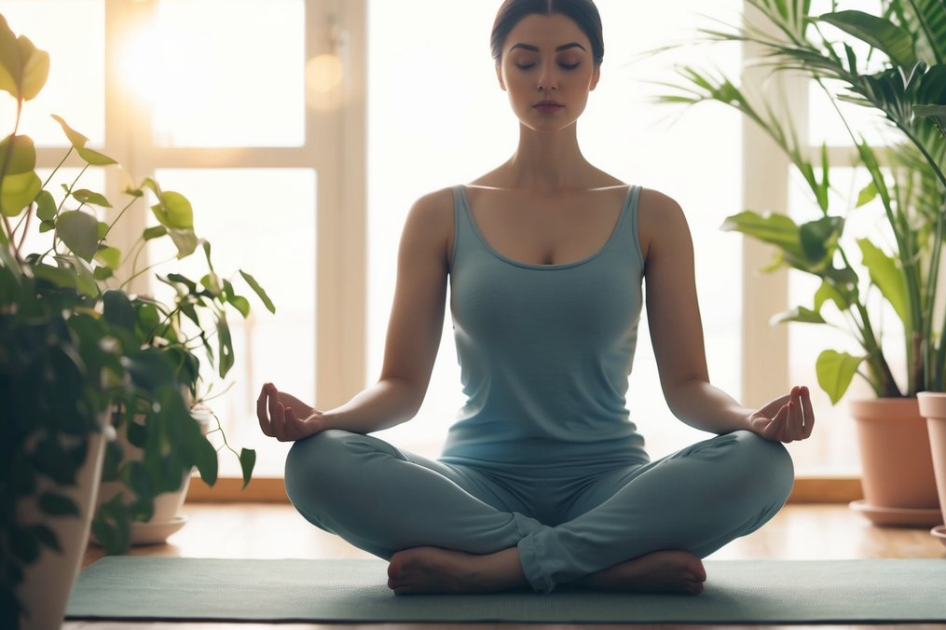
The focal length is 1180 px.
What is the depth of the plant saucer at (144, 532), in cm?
238.7
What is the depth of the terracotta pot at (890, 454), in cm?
269.1
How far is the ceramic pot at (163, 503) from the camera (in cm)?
239.1
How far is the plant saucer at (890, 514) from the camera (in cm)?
266.8
